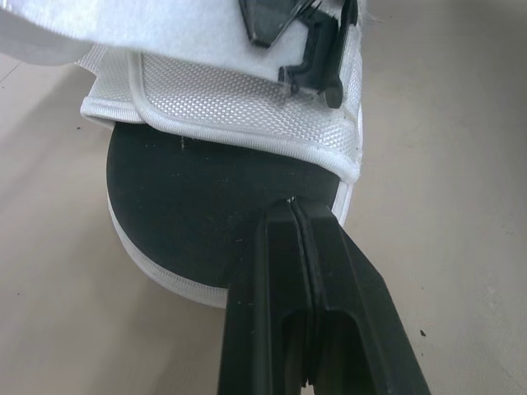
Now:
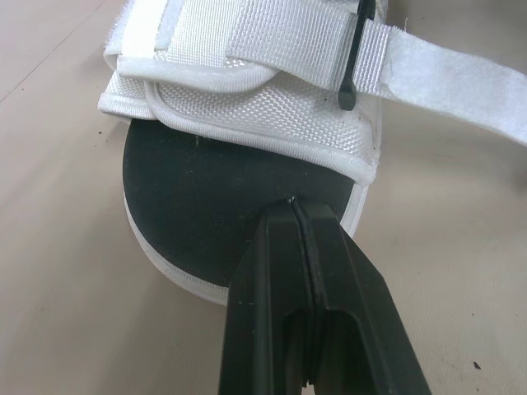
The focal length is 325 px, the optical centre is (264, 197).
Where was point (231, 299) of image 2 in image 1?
on the gripper
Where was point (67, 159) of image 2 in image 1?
[56, 159]
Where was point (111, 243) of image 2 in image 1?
[102, 244]
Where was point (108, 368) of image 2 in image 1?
[100, 370]
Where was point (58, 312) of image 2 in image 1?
[47, 315]
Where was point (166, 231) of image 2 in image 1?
[159, 232]
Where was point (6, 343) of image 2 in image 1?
out of view
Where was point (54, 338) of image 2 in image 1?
[44, 341]
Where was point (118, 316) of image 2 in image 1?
[109, 318]
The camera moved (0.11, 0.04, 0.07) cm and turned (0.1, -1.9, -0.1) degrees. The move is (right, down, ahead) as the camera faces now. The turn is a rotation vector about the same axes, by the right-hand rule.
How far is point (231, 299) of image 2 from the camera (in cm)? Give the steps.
In image 1: it moves with the camera, so can't triangulate
Depth ≈ 6.2 cm
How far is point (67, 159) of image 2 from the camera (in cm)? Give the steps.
In image 1: (56, 159)
Lens distortion: small
Corrected for the turn = (56, 159) rotated by (-0.1, 1.9, 0.1) degrees = (71, 160)
Shift in x = 71 - 67 = 4 px, too small to triangulate
Depth ≈ 16.2 cm
